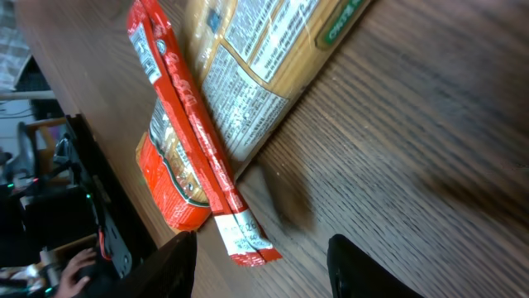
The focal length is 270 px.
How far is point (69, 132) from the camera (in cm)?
38.9
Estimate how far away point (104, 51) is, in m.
0.299
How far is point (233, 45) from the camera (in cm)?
12.2
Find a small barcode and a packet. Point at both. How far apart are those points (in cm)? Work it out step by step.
Small barcode: pixel (138, 38), depth ≈ 14.7 cm
Packet: pixel (180, 127), depth ≈ 14.7 cm
Difference across the image ≈ 5.4 cm
Depth difference = 14.7 - 14.7 = 0.0 cm
Straight-line distance = √(difference across the image² + depth difference²) = √(5.4² + 0.0²) = 5.4 cm
